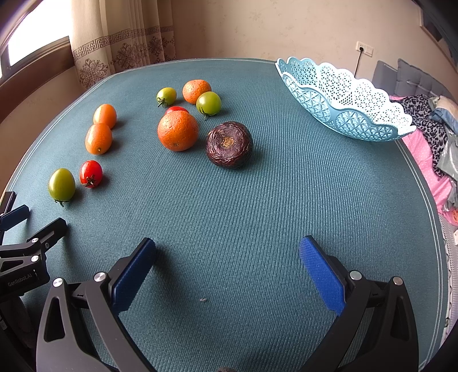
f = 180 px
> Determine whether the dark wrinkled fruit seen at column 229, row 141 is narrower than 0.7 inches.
No
